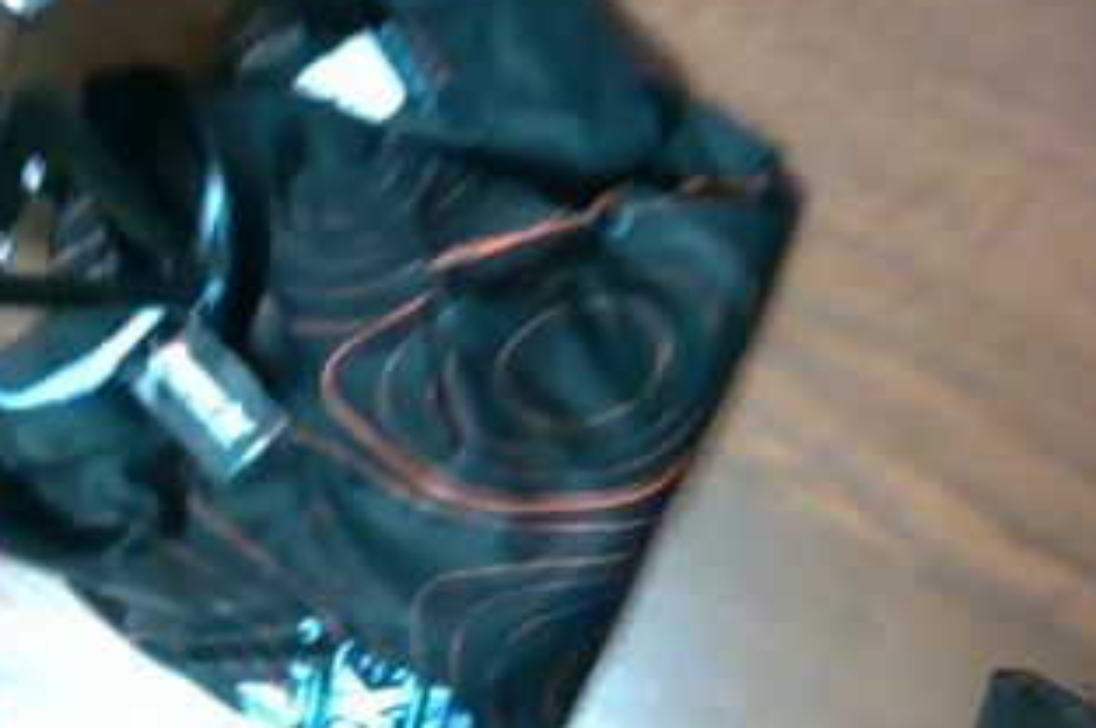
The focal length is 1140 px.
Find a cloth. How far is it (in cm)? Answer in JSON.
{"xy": [530, 236], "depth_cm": 34.2}
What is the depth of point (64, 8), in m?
0.41
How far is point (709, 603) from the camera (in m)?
0.35
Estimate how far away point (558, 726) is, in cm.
36.5
